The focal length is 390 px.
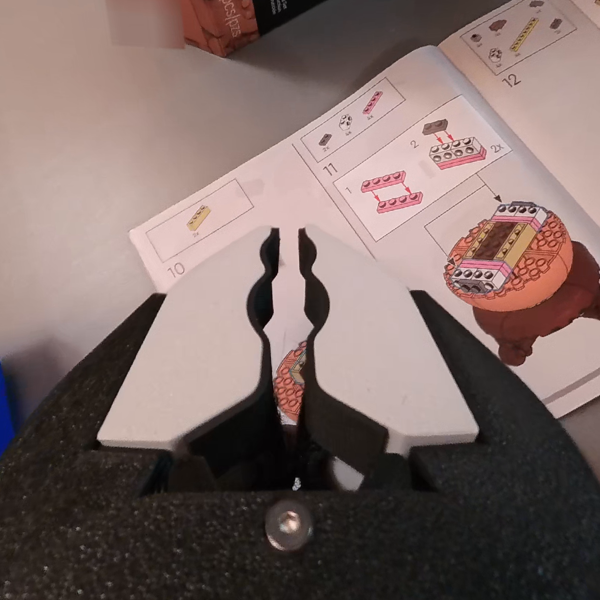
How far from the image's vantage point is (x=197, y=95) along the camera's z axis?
0.204 metres

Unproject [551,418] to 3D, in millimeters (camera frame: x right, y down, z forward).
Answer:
(43, 19, 70)

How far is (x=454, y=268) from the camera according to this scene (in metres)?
0.182

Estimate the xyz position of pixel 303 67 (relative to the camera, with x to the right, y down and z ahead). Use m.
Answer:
(0.002, -0.131, 0.203)

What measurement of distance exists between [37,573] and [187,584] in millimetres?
18

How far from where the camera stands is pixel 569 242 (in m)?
0.174

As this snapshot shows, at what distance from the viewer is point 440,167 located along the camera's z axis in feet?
0.607

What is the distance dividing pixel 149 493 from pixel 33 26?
0.943 ft

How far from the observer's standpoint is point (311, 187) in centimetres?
19.4

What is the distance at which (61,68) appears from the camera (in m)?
0.210

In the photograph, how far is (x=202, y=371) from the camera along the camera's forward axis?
0.077 metres

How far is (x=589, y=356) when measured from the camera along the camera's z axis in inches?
6.64

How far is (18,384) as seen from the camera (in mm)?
190

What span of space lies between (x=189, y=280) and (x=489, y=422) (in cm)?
7.3

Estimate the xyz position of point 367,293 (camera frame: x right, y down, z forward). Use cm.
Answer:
(1.6, -0.2, 9.5)
